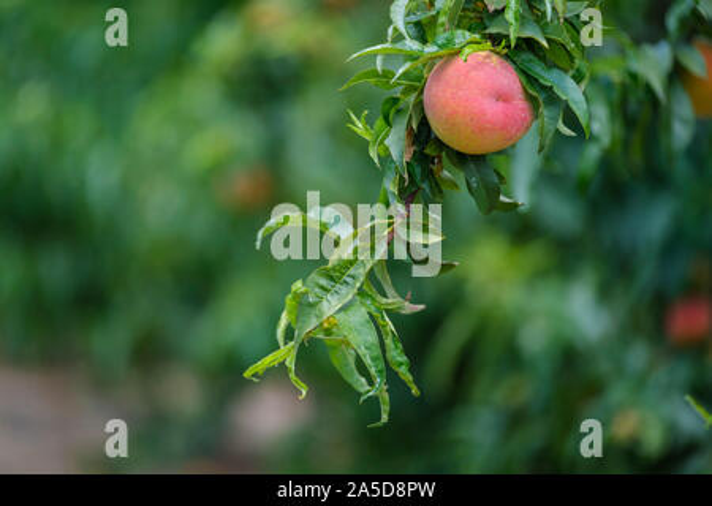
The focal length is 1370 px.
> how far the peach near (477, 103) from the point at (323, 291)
About 16.5 cm
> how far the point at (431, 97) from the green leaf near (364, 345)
About 17.2 cm
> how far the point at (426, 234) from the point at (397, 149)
About 6.3 cm
